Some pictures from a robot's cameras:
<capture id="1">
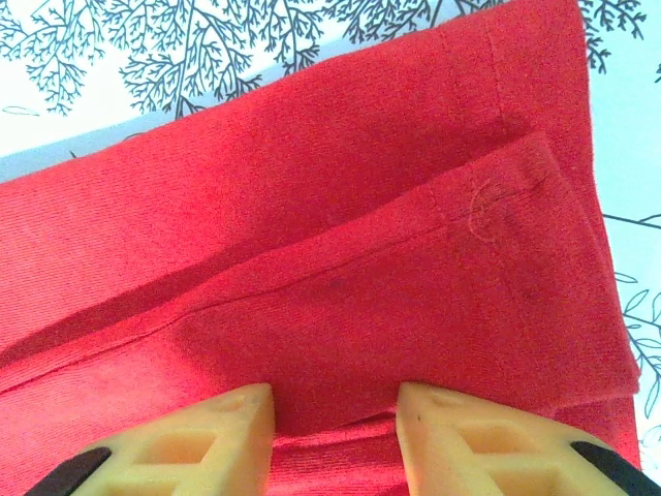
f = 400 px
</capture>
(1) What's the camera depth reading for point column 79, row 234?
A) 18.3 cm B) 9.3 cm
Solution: B
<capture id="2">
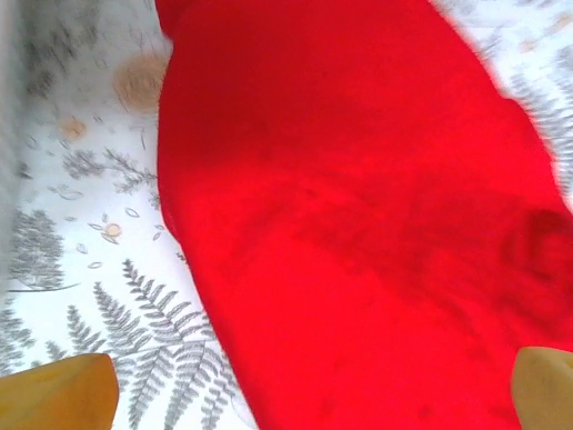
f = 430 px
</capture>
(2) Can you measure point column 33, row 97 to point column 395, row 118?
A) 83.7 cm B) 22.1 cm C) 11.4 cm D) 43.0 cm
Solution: B
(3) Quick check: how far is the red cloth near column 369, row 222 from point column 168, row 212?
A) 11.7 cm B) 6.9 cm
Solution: A
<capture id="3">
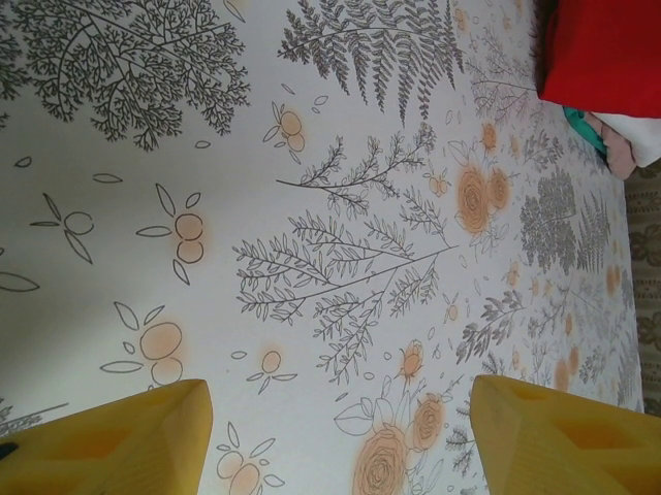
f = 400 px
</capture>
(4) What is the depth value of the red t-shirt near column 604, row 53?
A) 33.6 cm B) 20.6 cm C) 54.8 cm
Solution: A
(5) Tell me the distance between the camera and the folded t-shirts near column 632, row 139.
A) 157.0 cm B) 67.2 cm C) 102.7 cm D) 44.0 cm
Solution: D
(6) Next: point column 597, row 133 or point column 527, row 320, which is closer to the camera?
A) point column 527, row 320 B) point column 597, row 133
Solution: A
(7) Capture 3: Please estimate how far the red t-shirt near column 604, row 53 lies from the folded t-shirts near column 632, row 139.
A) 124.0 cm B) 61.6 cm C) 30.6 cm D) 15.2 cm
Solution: D
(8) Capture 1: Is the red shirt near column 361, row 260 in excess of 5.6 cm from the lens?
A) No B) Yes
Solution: B
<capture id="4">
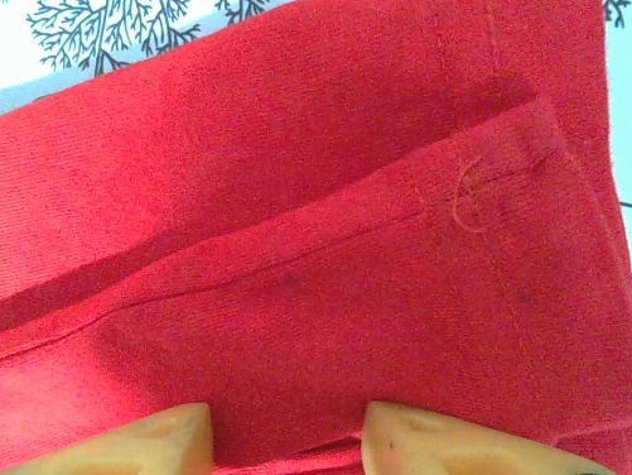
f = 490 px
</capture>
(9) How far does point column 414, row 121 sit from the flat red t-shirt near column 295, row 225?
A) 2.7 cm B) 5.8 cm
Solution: A
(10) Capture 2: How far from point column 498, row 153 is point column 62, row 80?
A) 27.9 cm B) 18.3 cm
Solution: A
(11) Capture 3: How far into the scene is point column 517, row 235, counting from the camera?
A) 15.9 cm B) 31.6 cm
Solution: B
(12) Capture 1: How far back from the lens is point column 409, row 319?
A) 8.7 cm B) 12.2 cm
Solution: A
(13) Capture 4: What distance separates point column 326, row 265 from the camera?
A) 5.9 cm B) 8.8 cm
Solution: B
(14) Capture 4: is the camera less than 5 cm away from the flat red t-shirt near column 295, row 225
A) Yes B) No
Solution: B
